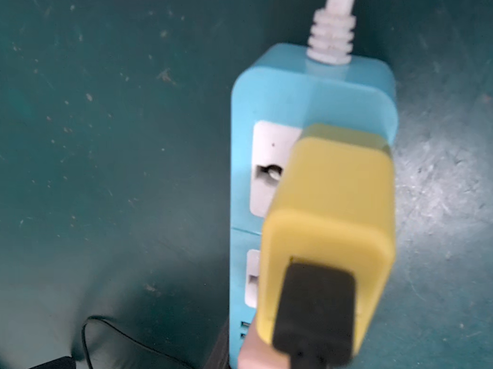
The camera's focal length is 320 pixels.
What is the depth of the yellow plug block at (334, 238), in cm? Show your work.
Physical span ≈ 2.9 cm
Opposite edges: (262, 229), (395, 246)
Span in pixels = √((395 − 262)² + (246 − 229)²) = 134 px
Depth = focal length × physical span ÷ span in pixels = 320 × 2.9 ÷ 134 = 6.9 cm
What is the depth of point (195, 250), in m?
0.186
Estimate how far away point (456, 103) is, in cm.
11.2
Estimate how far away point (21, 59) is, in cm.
14.5
